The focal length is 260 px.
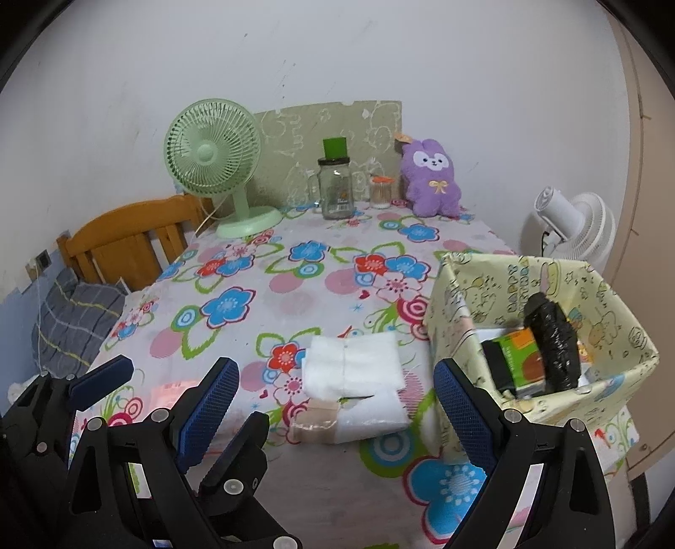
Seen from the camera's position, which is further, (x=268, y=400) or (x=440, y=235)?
(x=440, y=235)

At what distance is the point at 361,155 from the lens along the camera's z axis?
62.5 centimetres

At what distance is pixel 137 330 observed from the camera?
0.321 meters

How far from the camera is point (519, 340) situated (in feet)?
0.579

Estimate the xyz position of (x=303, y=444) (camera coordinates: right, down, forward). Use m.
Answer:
(-0.027, 0.128, 0.187)

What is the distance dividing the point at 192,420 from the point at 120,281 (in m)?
1.093

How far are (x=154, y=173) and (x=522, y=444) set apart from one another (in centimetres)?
94.8

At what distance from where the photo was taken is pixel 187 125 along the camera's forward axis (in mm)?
375

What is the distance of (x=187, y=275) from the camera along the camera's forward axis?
44.4cm

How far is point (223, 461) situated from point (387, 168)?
2.345ft

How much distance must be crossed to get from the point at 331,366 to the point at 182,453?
17.0 cm

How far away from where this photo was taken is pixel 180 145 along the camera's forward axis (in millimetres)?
395

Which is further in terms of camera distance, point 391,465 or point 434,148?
point 434,148

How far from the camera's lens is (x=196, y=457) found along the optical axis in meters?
0.066

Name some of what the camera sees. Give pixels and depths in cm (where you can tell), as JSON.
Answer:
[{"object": "white fan", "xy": [574, 228]}, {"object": "purple plush rabbit", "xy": [430, 179], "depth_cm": 53.4}, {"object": "small orange-lidded jar", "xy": [380, 192], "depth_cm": 60.3}, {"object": "yellow cartoon-print fabric box", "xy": [591, 392]}, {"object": "beige roll", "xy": [314, 424], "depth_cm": 18.2}, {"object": "wooden headboard", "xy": [122, 245], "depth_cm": 72.5}]

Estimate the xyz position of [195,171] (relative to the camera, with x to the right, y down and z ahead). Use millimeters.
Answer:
(-282, -238, 430)

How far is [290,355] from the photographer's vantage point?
0.886 ft

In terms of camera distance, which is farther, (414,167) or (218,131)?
(414,167)
